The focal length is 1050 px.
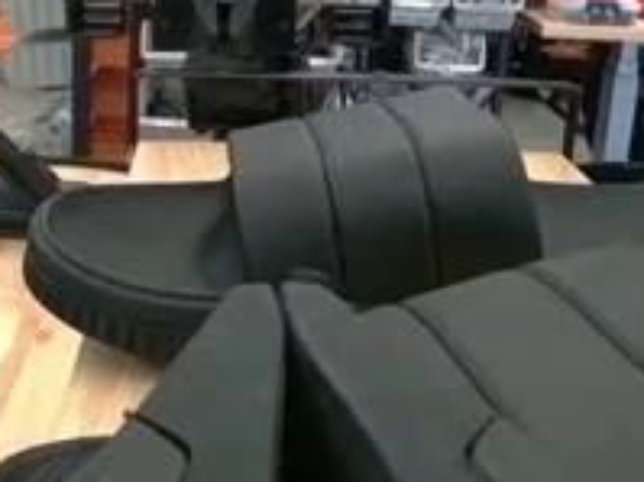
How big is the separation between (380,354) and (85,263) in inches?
7.90

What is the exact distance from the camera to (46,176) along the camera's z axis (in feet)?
2.33

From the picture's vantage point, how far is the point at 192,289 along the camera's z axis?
0.27 m

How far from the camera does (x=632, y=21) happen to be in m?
2.15

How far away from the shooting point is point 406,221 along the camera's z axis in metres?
0.27

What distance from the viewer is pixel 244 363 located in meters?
0.08

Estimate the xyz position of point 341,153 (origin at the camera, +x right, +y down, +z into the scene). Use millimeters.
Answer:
(4, -23, 276)

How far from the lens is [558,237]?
308mm

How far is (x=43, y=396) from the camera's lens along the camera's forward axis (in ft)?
1.73

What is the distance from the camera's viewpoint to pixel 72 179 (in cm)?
74.8

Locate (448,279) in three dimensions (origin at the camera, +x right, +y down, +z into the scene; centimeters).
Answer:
(3.0, 0.9, 27.2)

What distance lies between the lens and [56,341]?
578 mm

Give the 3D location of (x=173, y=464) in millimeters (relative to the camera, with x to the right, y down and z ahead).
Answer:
(-10, 14, 67)
